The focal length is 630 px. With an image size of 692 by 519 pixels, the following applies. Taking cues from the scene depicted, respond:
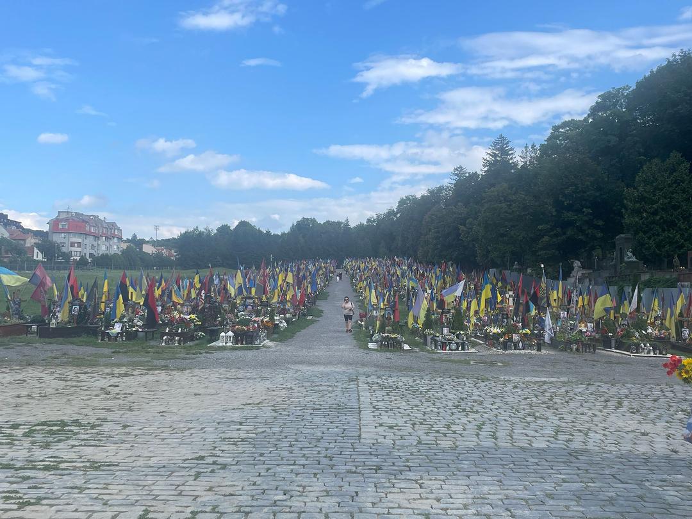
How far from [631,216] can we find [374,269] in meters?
41.0

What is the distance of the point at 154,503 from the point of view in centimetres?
602

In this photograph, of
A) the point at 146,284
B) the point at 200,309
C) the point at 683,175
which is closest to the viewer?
the point at 200,309

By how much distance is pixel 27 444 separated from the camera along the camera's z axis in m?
8.23

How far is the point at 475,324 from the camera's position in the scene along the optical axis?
25703 millimetres

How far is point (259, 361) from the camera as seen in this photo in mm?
18141

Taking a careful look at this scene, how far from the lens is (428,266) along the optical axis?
260ft

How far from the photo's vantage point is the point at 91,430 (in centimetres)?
908

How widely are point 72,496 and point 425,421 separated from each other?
5.51 meters

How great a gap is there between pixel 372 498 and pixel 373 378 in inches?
337

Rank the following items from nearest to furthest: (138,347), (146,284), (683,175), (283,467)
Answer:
(283,467) < (138,347) < (146,284) < (683,175)

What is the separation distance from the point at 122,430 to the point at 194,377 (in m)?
5.48

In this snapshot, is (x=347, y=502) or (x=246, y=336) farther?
(x=246, y=336)

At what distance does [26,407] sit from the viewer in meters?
10.7

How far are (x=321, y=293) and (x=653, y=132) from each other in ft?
104

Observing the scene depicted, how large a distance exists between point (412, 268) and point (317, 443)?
6315 centimetres

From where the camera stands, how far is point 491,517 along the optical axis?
584 centimetres

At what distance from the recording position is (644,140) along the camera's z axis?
159ft

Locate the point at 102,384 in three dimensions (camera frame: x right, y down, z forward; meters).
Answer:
(-5.11, 2.63, 13.24)

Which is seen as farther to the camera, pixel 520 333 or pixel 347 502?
pixel 520 333

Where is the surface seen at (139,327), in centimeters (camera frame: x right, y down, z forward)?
(-799, 264, 2436)

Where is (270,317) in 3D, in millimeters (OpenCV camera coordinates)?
(-3191, 2437, 26469)

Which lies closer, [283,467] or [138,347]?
[283,467]
